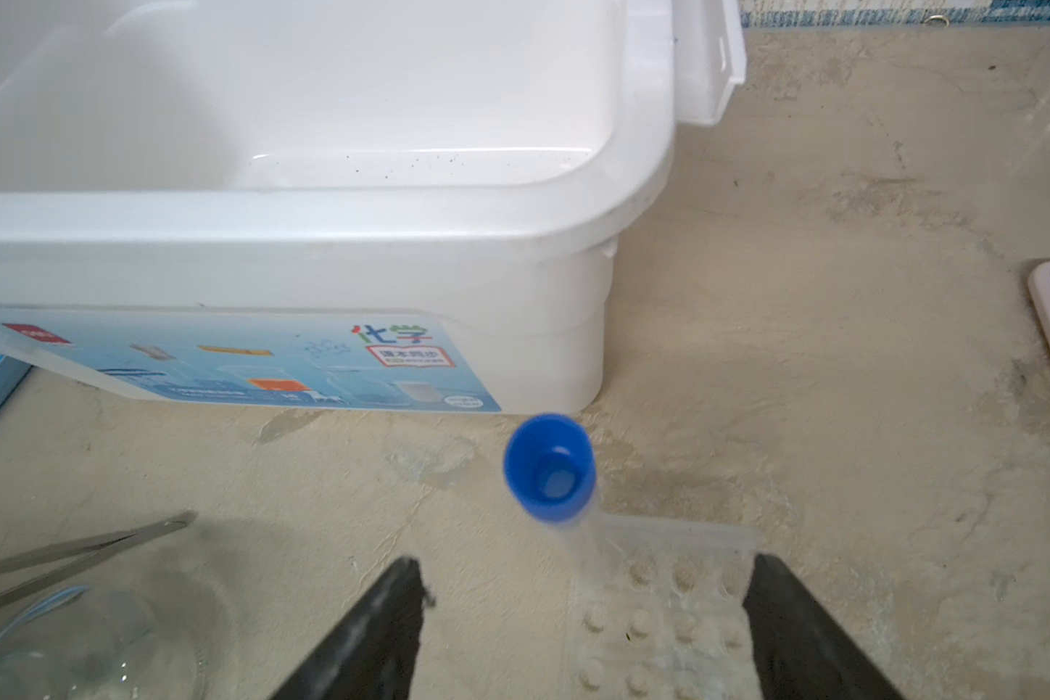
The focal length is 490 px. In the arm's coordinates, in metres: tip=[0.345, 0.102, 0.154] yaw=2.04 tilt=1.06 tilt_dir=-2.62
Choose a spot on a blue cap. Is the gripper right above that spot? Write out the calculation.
Blue cap: at (547, 464)
Spot straight below the gripper: (609, 629)
Offset right in the picture ≈ -0.004 m
Offset up in the picture ≈ 0.017 m
Picture right, in the arm's axes = (cos(yaw), sin(yaw)) = (cos(2.04), sin(2.04)) = (-0.452, 0.892)
Picture up, in the arm's axes = (-sin(yaw), cos(yaw)) = (-0.892, -0.452)
Move = offset right × picture right + offset up × picture up = -0.004 × (-0.452, 0.892) + 0.017 × (-0.892, -0.452) = (-0.013, -0.011) m
Target = tip + move = (0.345, 0.102) + (-0.013, -0.011) = (0.332, 0.091) m
Length of the move = √((-0.013)² + (-0.011)²) = 0.017 m
Lined up (within 0.02 m)? 0.017 < 0.02, so yes
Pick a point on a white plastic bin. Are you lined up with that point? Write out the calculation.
White plastic bin: at (286, 128)
Spot straight below the gripper: (609, 629)
Offset right in the picture ≈ -0.217 m
Offset up in the picture ≈ 0.284 m
Picture right, in the arm's axes = (cos(yaw), sin(yaw)) = (cos(2.04), sin(2.04)) = (-0.452, 0.892)
Picture up, in the arm's axes = (-sin(yaw), cos(yaw)) = (-0.892, -0.452)
Move = offset right × picture right + offset up × picture up = -0.217 × (-0.452, 0.892) + 0.284 × (-0.892, -0.452) = (-0.155, -0.322) m
Target = tip + move = (0.345, 0.102) + (-0.155, -0.322) = (0.190, -0.220) m
Length of the move = √((-0.155)² + (-0.322)²) = 0.357 m
Lined up (within 0.02 m)? 0.357 ≥ 0.02, so no
